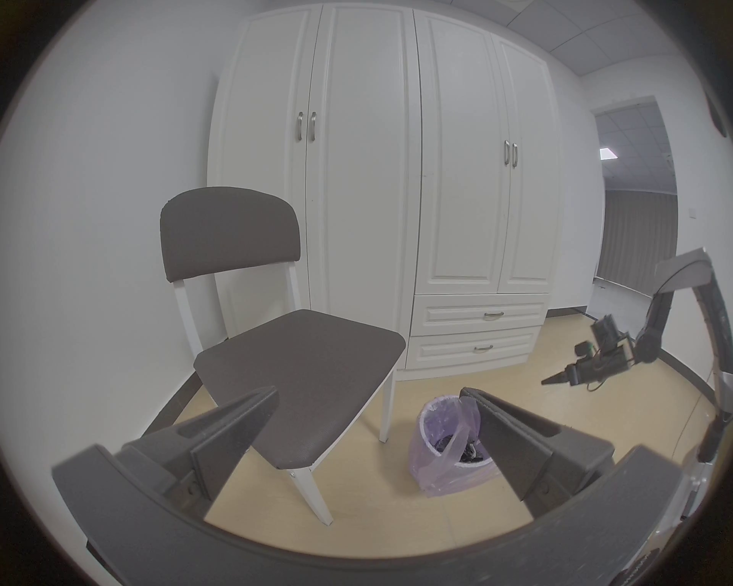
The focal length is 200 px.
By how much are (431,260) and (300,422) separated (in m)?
0.67

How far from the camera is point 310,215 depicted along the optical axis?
0.64m

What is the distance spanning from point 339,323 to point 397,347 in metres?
0.18

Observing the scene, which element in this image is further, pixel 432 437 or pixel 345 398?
pixel 432 437

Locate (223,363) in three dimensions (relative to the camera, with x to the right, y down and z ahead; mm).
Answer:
(-292, 142, 337)

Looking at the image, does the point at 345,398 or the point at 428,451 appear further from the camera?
the point at 428,451

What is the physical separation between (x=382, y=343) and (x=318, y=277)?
38.5 cm

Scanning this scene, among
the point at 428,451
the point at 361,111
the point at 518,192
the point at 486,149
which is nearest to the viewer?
the point at 428,451

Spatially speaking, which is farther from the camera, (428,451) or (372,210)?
(372,210)

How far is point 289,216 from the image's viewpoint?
558 mm

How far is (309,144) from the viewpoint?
56.0 cm

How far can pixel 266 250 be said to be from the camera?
499mm

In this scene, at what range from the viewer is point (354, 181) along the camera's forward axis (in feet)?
2.02

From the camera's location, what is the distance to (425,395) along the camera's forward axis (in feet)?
2.67

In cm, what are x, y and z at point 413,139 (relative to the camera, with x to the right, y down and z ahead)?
(16.7, -54.2, 57.6)

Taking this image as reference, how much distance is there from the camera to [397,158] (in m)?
0.60

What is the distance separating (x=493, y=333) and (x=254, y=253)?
3.408 ft

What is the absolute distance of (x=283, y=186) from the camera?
599mm

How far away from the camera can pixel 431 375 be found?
3.000 feet

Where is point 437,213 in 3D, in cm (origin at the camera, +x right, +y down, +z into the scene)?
(26.1, -29.4, 66.8)

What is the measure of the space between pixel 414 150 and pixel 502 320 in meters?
0.83

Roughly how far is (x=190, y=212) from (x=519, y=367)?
1534 mm

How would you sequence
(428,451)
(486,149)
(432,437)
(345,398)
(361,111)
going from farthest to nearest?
(486,149) → (361,111) → (432,437) → (428,451) → (345,398)
